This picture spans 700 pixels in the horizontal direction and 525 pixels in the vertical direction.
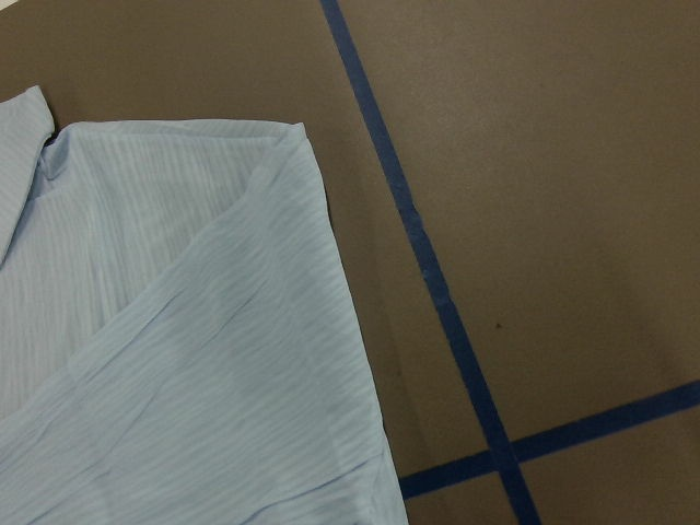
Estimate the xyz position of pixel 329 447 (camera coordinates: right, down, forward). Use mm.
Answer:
(-10, 89, 241)

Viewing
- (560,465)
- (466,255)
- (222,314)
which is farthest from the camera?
(222,314)

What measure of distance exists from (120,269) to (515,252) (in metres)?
0.23

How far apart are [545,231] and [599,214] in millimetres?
27

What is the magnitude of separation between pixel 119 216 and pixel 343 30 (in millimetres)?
179

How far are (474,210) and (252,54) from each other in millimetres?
172

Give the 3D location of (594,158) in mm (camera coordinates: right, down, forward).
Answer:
(123, -52, 255)

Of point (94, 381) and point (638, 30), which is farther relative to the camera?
point (94, 381)

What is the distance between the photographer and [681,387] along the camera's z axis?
0.23m

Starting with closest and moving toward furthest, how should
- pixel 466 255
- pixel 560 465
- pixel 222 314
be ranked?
pixel 560 465
pixel 466 255
pixel 222 314

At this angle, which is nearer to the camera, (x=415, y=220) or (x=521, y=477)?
(x=521, y=477)

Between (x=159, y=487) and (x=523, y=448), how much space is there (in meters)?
0.19

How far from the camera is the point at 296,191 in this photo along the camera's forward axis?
272mm

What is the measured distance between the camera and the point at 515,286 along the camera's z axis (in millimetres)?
252

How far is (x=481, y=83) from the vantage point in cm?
27.8

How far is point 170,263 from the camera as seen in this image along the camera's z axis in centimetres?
29.9

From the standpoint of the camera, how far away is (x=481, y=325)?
25.1 cm

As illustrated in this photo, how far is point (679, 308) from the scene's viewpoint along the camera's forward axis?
0.23 meters

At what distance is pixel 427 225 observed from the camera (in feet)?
0.88

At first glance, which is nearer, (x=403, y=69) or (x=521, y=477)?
(x=521, y=477)

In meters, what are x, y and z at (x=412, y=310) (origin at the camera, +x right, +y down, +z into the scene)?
(0.032, 0.025, 0.260)

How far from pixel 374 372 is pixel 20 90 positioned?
1.053 feet

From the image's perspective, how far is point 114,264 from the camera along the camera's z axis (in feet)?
1.01
